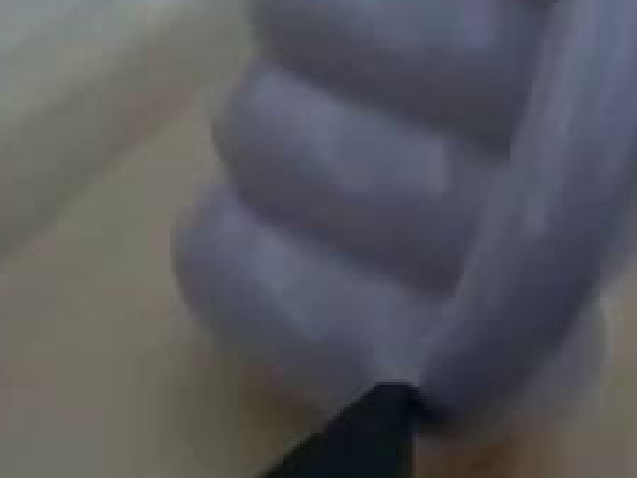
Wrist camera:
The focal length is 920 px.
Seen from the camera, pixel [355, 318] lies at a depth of 5.9 in.
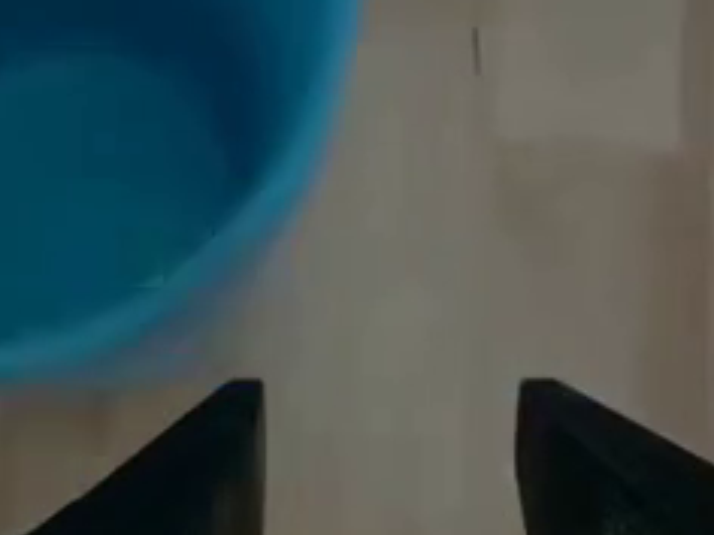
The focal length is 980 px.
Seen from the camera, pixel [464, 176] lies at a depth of 8.3 in.
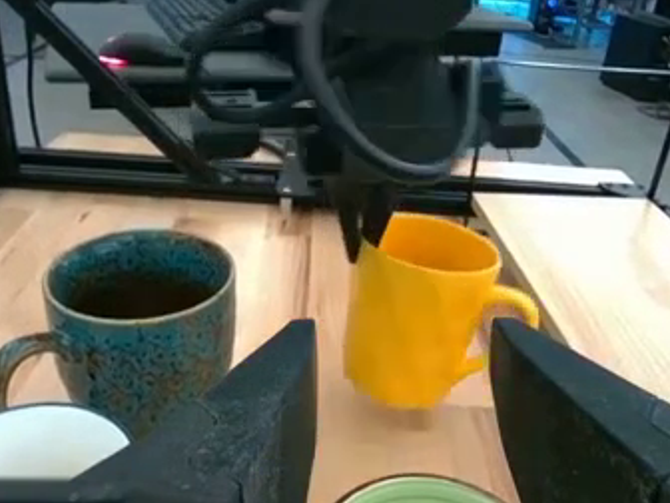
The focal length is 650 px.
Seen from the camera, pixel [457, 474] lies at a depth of 15.5 in.
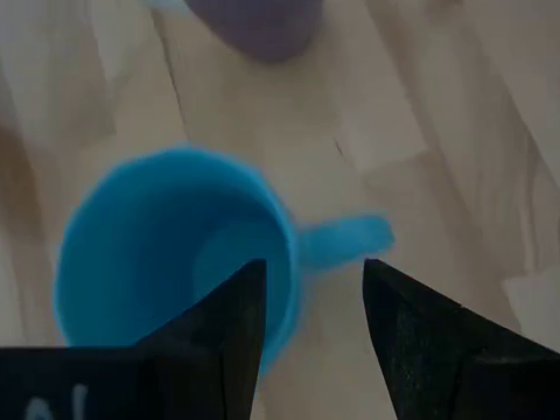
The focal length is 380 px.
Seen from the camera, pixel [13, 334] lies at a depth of 9.5 in.
